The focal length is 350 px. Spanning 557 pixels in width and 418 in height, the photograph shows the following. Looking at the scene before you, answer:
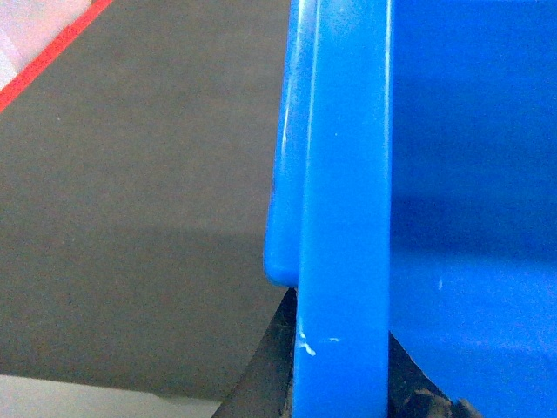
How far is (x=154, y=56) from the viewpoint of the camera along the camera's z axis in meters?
0.595

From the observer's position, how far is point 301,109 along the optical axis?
0.256 ft

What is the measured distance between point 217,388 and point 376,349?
0.270 meters

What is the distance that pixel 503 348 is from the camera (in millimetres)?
205

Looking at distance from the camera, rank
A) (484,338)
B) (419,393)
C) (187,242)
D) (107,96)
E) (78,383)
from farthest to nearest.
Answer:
(107,96) > (187,242) > (78,383) > (484,338) > (419,393)

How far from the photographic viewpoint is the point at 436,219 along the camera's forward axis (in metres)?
0.238

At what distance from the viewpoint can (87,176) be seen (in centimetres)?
45.1

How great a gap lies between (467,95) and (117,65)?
1.862 feet

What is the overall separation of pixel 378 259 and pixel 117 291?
345 millimetres

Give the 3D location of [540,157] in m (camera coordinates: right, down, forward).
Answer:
(0.165, -0.039, 0.227)

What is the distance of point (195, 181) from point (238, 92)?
6.88 inches

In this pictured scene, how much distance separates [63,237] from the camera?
386 mm

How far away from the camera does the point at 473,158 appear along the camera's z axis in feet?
0.757

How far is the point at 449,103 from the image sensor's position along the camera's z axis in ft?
0.743

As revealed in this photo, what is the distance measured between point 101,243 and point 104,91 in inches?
12.44

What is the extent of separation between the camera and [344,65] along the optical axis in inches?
2.70

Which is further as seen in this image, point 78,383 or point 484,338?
point 78,383

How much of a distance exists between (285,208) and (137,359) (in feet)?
0.971

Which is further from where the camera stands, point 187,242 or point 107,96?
point 107,96

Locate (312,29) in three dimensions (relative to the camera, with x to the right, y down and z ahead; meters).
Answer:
(0.006, -0.040, 0.075)

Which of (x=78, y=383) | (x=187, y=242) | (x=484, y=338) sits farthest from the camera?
(x=187, y=242)

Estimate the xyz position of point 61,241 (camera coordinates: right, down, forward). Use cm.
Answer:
(-24.6, 2.7, 38.3)

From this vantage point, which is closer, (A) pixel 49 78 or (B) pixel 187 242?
(B) pixel 187 242
